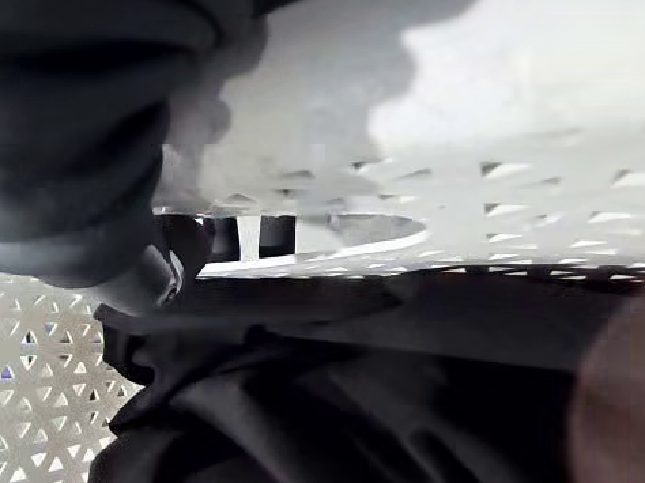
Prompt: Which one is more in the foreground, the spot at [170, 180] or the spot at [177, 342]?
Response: The spot at [170, 180].

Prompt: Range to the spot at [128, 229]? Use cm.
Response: Approximately 6.9cm.

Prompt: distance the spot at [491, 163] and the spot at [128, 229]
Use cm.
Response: Approximately 6.3cm.

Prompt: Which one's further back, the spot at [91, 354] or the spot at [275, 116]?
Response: The spot at [91, 354].

